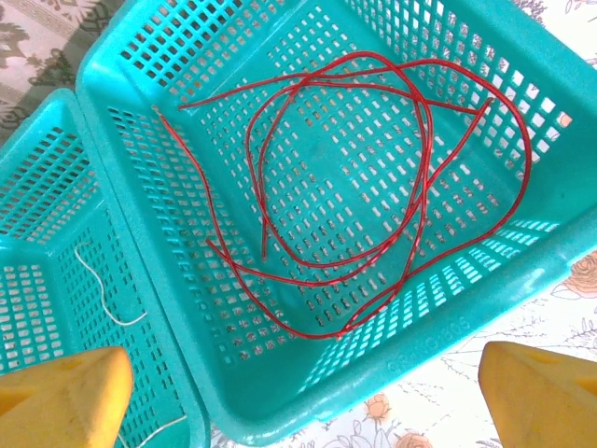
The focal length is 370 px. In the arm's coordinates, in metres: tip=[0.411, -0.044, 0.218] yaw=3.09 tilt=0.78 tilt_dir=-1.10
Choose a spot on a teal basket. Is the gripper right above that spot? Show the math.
Teal basket: pixel (342, 154)
Where the gripper would land: (394, 331)
Error right in the picture ~ -0.054 m
Error up in the picture ~ 0.140 m
Picture right, in the arm's axes = (cos(yaw), sin(yaw)) = (cos(3.09), sin(3.09)) = (-0.999, 0.052)
Picture up, in the arm's axes = (-sin(yaw), cos(yaw)) = (-0.052, -0.999)
Move = error right * picture right + error up * picture up = -0.054 * (-0.999, 0.052) + 0.140 * (-0.052, -0.999) = (0.047, -0.143) m
Target = tip + move = (0.411, -0.044) + (0.047, -0.143) = (0.458, -0.187) m
Distance to move = sqrt(0.047**2 + (-0.143)**2) = 0.151 m
Lined up (within 0.02 m)? 0.151 >= 0.02, so no
